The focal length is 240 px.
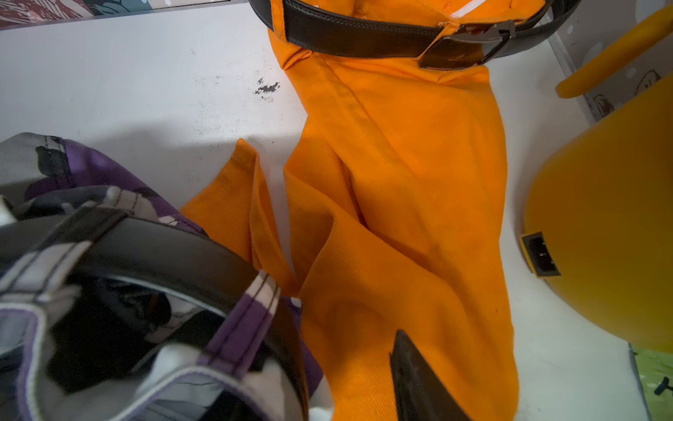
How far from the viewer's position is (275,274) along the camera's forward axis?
0.595 feet

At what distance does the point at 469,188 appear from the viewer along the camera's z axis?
0.170 metres

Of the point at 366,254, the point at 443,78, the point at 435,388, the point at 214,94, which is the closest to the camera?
the point at 435,388

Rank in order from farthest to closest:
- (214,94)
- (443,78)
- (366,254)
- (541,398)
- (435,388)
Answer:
(214,94), (443,78), (541,398), (366,254), (435,388)

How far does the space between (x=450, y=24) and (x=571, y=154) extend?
13.3 cm

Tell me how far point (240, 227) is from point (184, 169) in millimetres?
95

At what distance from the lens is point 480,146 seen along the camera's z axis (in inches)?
7.38

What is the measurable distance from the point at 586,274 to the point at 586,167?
0.066 meters

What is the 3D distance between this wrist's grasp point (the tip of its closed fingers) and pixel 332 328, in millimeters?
58

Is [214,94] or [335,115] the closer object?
[335,115]

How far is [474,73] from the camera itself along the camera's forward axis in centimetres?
24.8

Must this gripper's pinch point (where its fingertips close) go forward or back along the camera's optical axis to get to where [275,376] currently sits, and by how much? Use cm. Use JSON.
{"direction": "back", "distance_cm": 3.3}

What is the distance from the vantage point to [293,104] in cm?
26.4

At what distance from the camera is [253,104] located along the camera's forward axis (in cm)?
26.7

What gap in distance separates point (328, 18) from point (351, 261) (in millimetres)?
174

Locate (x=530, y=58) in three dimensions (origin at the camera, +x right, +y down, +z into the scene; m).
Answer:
(0.226, -0.160, 0.271)

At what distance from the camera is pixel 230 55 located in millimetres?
290

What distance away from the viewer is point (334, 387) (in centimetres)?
13.9

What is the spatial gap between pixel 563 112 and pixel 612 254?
180mm

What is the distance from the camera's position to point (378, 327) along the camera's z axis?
140 mm

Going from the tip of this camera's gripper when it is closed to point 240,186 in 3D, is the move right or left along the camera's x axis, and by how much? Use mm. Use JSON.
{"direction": "left", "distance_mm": 90}

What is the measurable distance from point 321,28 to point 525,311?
27.2 centimetres

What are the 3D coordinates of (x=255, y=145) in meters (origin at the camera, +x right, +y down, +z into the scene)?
(-0.084, -0.062, 0.250)

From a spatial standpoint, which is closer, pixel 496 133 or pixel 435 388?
pixel 435 388

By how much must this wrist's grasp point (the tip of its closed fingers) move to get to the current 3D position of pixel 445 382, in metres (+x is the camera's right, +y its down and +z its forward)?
(0.062, 0.042, 0.039)

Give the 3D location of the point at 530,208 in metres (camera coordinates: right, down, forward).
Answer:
(0.167, 0.000, 0.202)

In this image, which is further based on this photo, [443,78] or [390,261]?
[443,78]
